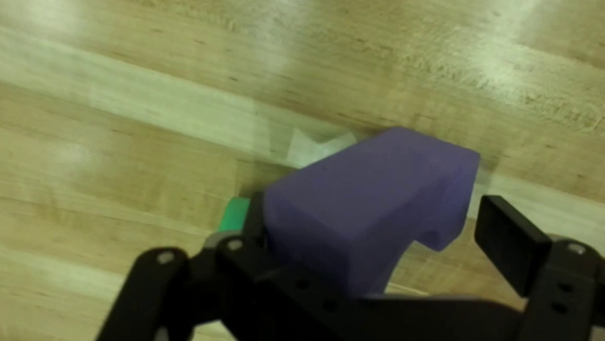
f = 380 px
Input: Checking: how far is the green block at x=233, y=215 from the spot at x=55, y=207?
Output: In the real scene, the green block at x=233, y=215 and the spot at x=55, y=207 are separated by 0.110 m, point to point.
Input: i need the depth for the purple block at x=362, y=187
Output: From the look of it, the purple block at x=362, y=187 is 0.123 m from the camera.
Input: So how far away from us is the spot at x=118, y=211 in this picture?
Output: The spot at x=118, y=211 is at a depth of 0.206 m.
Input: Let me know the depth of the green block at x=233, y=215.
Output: From the lens, the green block at x=233, y=215 is about 0.176 m away.
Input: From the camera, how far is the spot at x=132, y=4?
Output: From the look of it, the spot at x=132, y=4 is 0.153 m from the camera.
